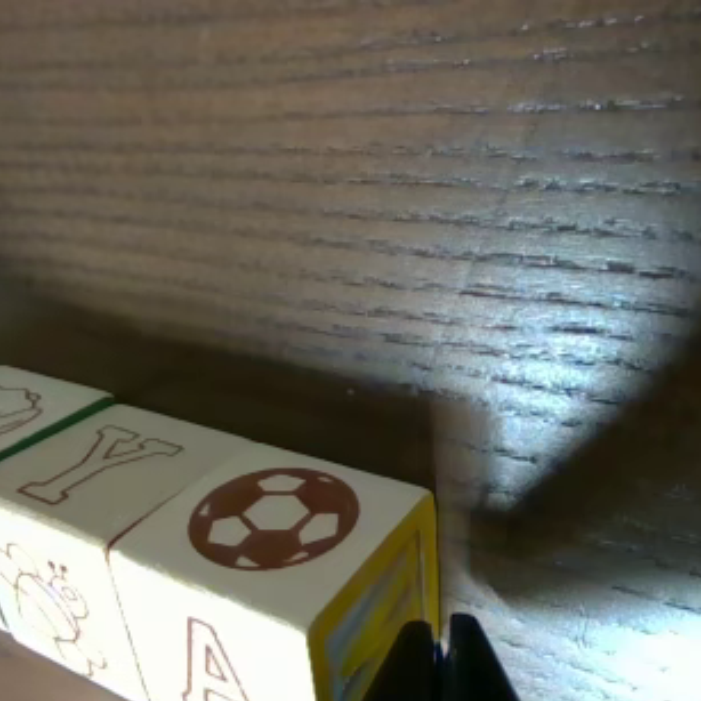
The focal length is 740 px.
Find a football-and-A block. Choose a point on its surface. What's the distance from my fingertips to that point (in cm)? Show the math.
Where the fingertips would meet: at (425, 680), depth ≈ 9.5 cm
Football-and-A block: at (202, 562), depth ≈ 8.7 cm
Ahead = object depth - fingertip depth = 8.7 - 9.5 = -0.8 cm
Right of the fingertips ≈ -2.6 cm
Down from the fingertips ≈ -1.7 cm
Distance = √(ahead² + right² + down²) = √((-0.8)² + (-2.6)² + (-1.7)²) = 3.2 cm
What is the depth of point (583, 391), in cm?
8.2
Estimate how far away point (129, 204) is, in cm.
10.3
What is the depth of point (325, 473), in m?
0.10
